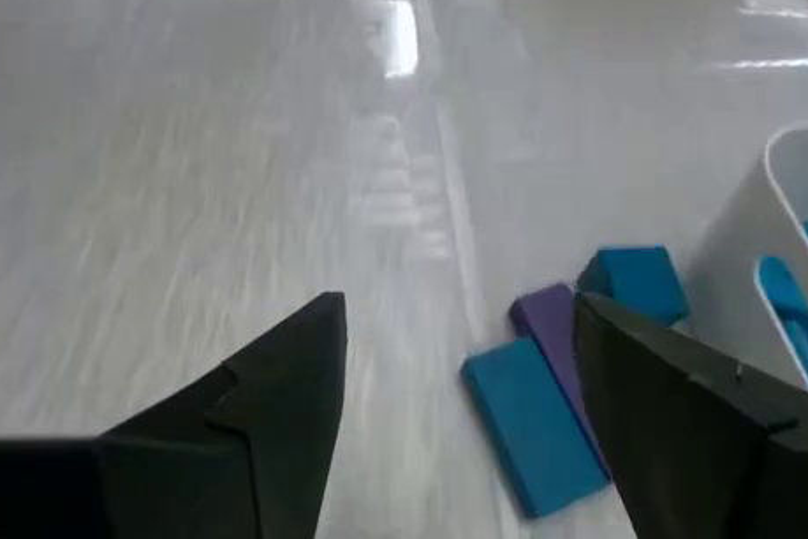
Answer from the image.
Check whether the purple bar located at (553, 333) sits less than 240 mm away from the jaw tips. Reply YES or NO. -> YES
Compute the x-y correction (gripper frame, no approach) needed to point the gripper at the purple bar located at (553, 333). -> right: 51 mm, then down: 67 mm
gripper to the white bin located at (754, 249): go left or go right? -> right
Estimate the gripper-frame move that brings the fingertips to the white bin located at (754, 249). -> right: 115 mm, then down: 24 mm, then forward: 90 mm
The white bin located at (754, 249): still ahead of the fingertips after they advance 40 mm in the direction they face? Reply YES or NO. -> YES
